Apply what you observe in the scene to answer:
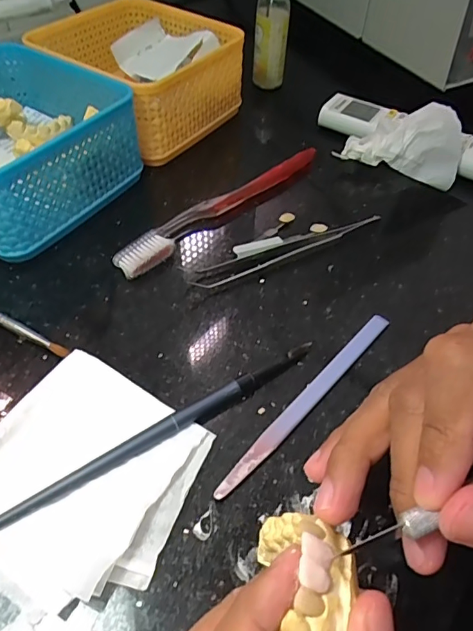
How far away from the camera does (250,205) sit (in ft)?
1.115

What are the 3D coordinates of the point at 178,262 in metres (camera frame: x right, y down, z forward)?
(-0.037, -0.034, 0.302)

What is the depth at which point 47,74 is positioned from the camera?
1.155ft

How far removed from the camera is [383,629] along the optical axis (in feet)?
0.418

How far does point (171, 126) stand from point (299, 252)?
14.2 centimetres

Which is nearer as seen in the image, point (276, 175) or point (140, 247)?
point (140, 247)

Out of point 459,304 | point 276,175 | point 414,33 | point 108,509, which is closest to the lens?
point 108,509

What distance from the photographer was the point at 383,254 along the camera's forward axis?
310 mm

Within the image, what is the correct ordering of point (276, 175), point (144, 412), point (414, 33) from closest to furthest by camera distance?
1. point (144, 412)
2. point (276, 175)
3. point (414, 33)

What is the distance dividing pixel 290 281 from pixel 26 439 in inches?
6.60

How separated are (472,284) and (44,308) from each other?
0.262 meters

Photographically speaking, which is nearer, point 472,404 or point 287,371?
point 472,404

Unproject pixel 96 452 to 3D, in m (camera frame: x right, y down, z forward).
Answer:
(-0.064, 0.063, 0.220)

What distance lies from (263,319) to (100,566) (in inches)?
5.83

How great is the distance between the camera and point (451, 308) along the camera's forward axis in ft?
0.923

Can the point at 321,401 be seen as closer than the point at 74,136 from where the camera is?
Yes

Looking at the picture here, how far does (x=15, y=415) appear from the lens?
0.725 ft

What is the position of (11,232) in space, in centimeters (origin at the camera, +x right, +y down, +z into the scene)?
(-13.1, -4.8, 28.0)

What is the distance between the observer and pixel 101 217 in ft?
1.075

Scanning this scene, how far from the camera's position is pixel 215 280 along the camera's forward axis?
29.4cm

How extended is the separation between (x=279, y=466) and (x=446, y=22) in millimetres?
457

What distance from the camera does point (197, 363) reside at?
25.5 cm

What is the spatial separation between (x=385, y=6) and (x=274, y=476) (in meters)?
0.428
